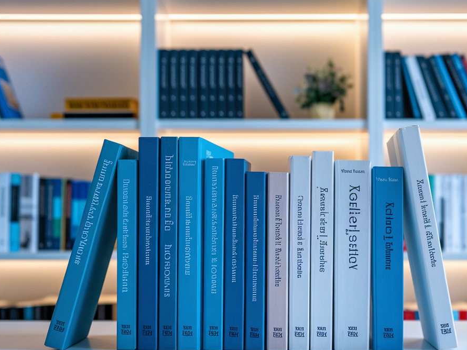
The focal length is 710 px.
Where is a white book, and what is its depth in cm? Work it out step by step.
Position in the image: (423, 240)
Edge pixels: (403, 128), (441, 349)
Apparent size = sqrt((441 - 403)**2 + (349 - 128)**2) = 224 px
Physical size ~ 25.8 cm
Depth = focal length * physical size / apparent size = 710 * 25.8 / 224 = 81.8 cm
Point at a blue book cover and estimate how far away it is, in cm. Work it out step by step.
Position in the image: (191, 238)
Edge pixels: (187, 348), (195, 137)
Apparent size = sqrt((195 - 187)**2 + (348 - 137)**2) = 211 px
Physical size ~ 24.1 cm
Depth = focal length * physical size / apparent size = 710 * 24.1 / 211 = 81.1 cm
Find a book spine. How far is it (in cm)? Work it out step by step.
Position in the image: (148, 242)
Edge pixels: (148, 137), (148, 348)
Apparent size = 348 - 137 = 211 px
Physical size ~ 24.3 cm
Depth = focal length * physical size / apparent size = 710 * 24.3 / 211 = 81.8 cm
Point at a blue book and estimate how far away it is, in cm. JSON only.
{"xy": [169, 245], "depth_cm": 81.4}
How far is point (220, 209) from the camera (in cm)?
82.1
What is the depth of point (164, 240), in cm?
81.5
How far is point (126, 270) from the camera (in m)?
0.816
